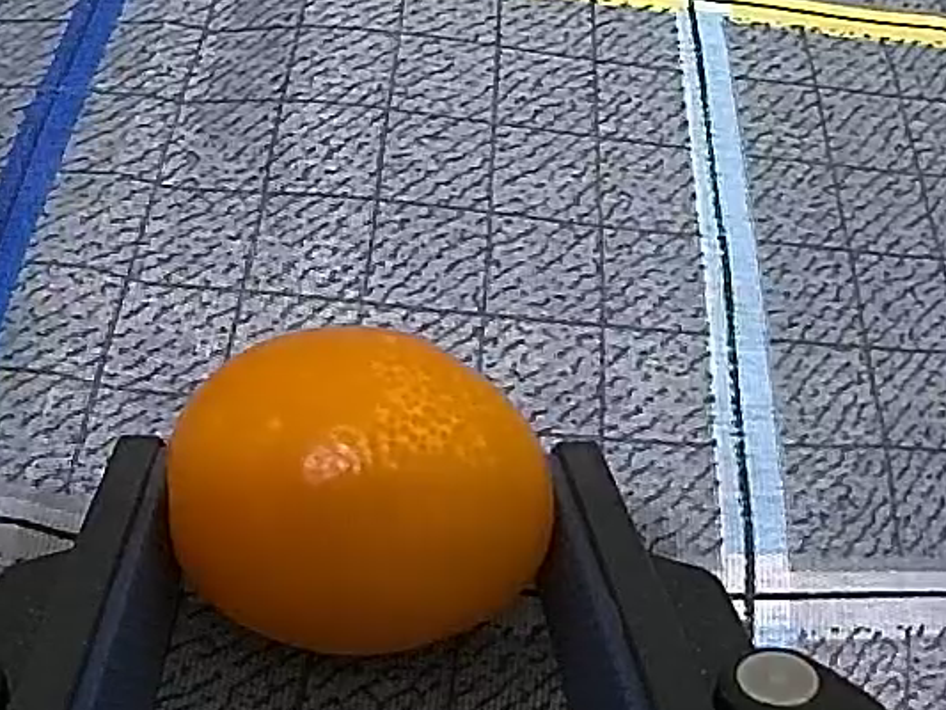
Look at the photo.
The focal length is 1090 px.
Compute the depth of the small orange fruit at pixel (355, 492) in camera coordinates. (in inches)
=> 3.8 inches
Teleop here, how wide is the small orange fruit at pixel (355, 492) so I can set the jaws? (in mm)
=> 37 millimetres
